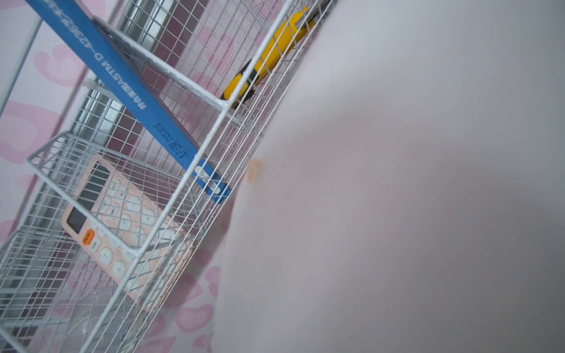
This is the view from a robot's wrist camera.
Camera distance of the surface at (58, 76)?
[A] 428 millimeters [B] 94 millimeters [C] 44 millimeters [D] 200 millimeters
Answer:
D
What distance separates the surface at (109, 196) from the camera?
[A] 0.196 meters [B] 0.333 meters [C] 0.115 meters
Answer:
A
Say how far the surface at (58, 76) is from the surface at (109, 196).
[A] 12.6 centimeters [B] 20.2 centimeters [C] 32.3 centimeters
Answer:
A
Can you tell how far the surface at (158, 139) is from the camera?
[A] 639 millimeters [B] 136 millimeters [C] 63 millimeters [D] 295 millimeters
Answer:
B
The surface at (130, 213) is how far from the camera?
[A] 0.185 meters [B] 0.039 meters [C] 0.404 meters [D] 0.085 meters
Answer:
A
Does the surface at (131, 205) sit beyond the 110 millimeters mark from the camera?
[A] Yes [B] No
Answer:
A
